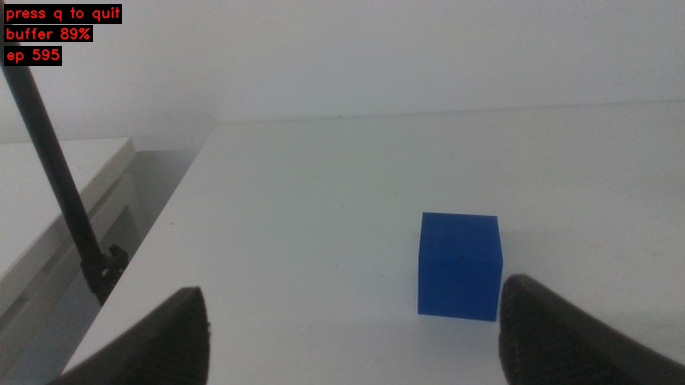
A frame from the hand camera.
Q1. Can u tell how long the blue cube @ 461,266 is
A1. 2.8 in

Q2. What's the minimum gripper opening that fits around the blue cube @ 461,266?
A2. 2.0 in

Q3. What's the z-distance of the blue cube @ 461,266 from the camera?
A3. 11.9 in

